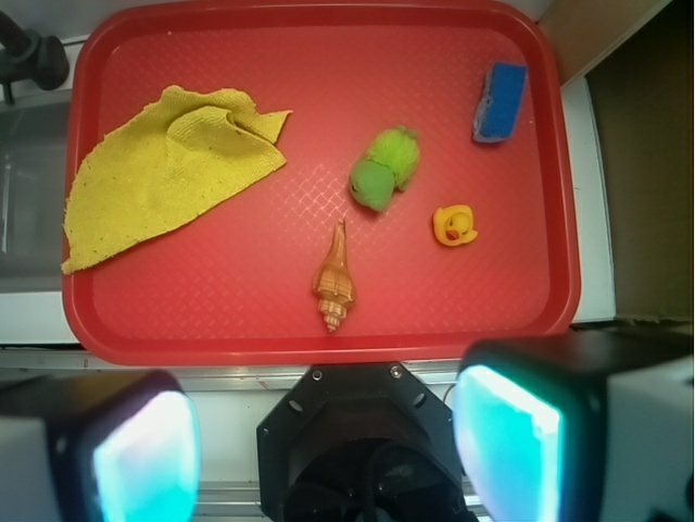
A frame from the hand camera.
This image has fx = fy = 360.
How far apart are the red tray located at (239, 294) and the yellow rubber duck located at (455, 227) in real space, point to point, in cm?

17.5

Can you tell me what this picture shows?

A robot gripper with glowing fingertips is in front of a red tray that holds a yellow cloth, a green toy, a blue sponge, a small rubber duck and a spiral shell.

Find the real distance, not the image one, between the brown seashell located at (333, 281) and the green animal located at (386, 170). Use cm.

8.8

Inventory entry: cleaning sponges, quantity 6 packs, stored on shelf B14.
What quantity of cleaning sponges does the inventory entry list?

6 packs

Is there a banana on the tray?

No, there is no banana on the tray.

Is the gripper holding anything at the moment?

No, there is nothing between the gripper's fingers.

